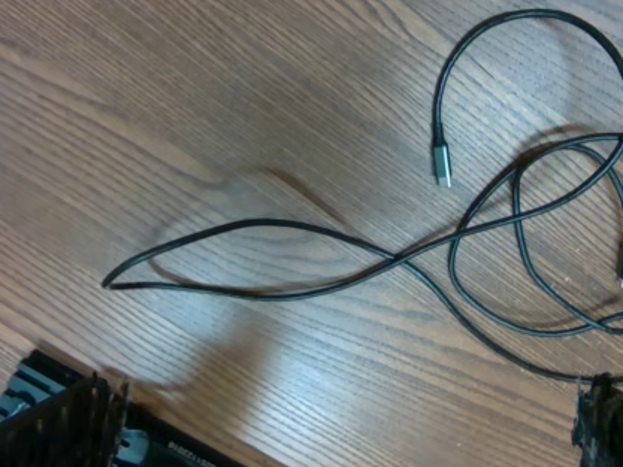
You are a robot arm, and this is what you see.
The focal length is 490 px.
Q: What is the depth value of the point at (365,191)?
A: roughly 339 mm
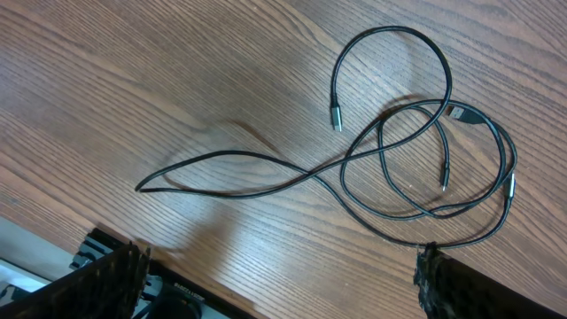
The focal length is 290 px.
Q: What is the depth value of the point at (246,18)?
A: roughly 307 mm
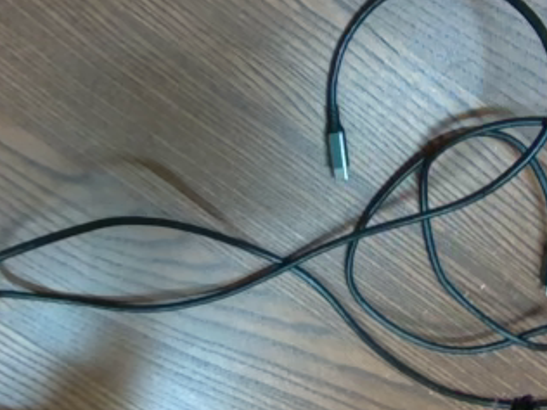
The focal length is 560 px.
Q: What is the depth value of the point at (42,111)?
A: roughly 330 mm
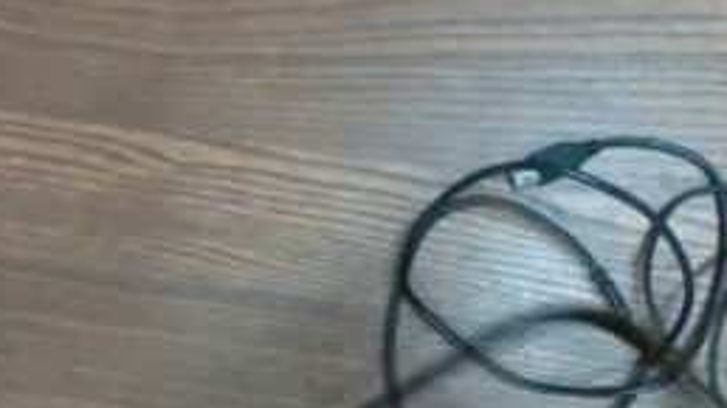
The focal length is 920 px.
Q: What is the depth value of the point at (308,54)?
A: roughly 482 mm
